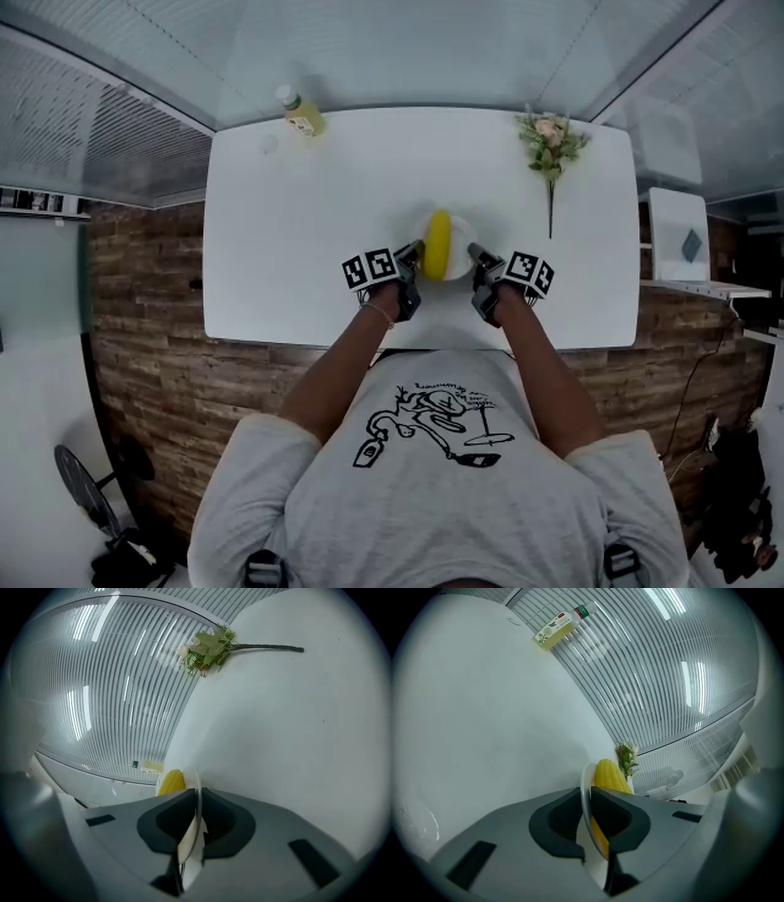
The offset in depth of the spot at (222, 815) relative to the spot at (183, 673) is -10.0 inches.
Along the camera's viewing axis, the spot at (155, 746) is 20.3 inches out.
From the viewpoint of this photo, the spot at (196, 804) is 3.9 inches away.
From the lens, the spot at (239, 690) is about 5.1 inches away.
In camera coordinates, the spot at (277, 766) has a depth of 2.7 inches.
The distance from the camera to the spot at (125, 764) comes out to 21.4 inches.
